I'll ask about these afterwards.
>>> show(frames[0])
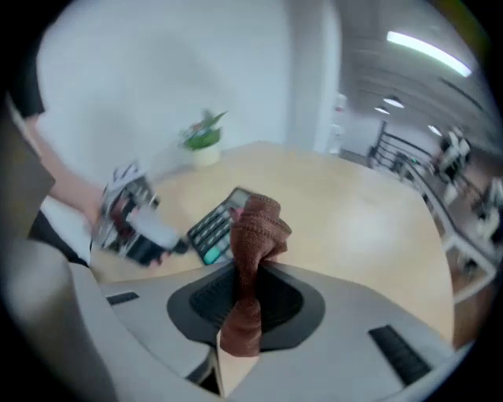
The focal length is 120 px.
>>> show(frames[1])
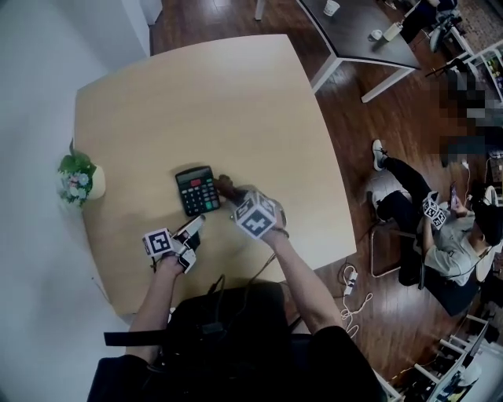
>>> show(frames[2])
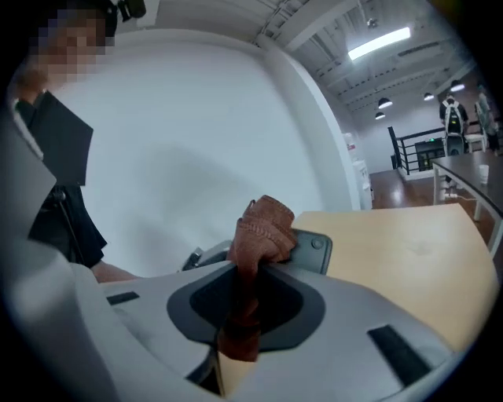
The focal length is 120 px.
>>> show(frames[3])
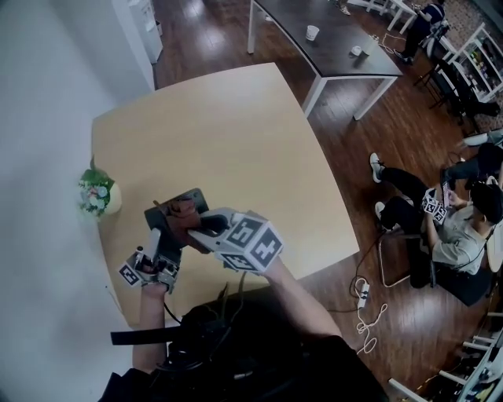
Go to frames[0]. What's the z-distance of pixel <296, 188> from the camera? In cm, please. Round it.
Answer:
31
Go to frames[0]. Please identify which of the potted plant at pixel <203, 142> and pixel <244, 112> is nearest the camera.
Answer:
potted plant at pixel <203, 142>
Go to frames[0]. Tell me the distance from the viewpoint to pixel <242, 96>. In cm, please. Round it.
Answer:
56
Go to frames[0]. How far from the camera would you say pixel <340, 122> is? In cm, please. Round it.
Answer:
130
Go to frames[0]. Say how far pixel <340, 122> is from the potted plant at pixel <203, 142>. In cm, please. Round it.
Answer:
195
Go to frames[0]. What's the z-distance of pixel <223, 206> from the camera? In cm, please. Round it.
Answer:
23
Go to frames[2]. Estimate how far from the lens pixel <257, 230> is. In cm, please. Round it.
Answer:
10
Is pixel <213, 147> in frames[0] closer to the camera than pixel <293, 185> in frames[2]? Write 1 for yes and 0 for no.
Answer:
1
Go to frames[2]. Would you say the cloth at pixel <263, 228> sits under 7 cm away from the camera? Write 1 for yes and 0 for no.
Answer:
0
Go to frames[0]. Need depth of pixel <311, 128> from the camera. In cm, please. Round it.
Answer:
93
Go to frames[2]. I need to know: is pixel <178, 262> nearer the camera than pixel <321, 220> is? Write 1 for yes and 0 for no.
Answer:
1
